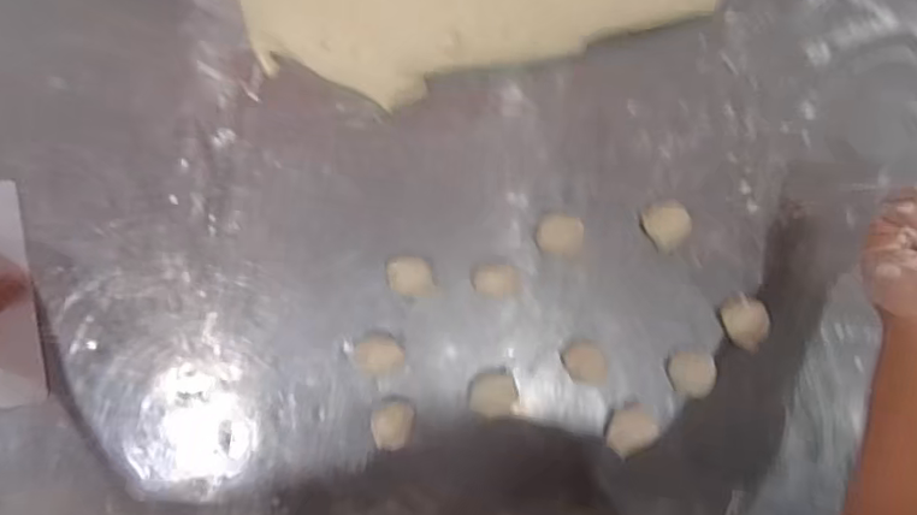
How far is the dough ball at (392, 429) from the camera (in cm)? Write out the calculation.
Edges: (392, 401), (392, 451)
True span: about 3.5 cm
Span in pixels = 451 - 401 = 50 px
Focal length: about 700 px
Distance = focal length * true span / span in pixels = 700 * 3.5 / 50 = 49.0 cm
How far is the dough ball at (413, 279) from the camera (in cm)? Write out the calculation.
Edges: (386, 276), (433, 276)
True span: about 3.3 cm
Span in pixels = 433 - 386 = 47 px
Distance = focal length * true span / span in pixels = 700 * 3.3 / 47 = 49.1 cm
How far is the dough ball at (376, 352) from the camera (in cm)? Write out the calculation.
Edges: (353, 353), (404, 353)
True span: about 3.6 cm
Span in pixels = 404 - 353 = 51 px
Distance = focal length * true span / span in pixels = 700 * 3.6 / 51 = 49.4 cm
